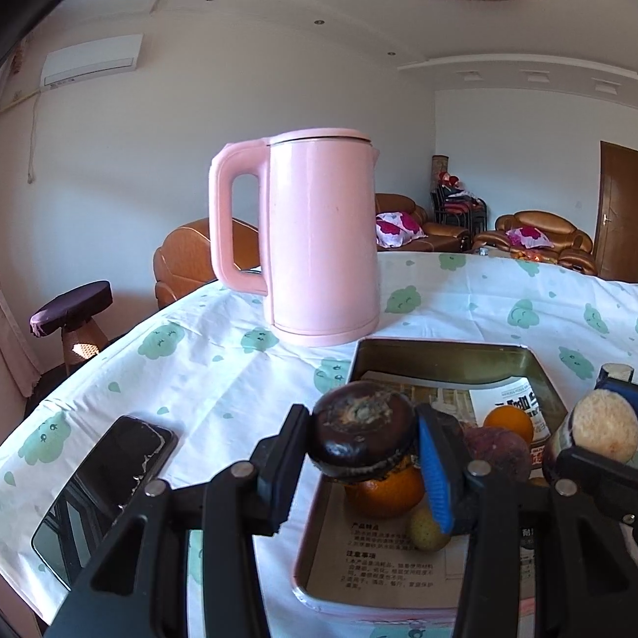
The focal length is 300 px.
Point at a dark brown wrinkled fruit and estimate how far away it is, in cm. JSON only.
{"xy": [363, 430], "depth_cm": 10.0}
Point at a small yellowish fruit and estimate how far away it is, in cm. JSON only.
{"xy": [426, 528], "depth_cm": 12.1}
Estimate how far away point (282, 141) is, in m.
0.239
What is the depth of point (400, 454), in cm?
9.8
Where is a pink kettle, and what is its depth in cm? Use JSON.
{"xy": [320, 236], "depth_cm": 28.7}
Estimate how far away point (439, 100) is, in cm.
358.4
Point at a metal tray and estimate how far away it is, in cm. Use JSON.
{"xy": [448, 351], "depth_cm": 24.2}
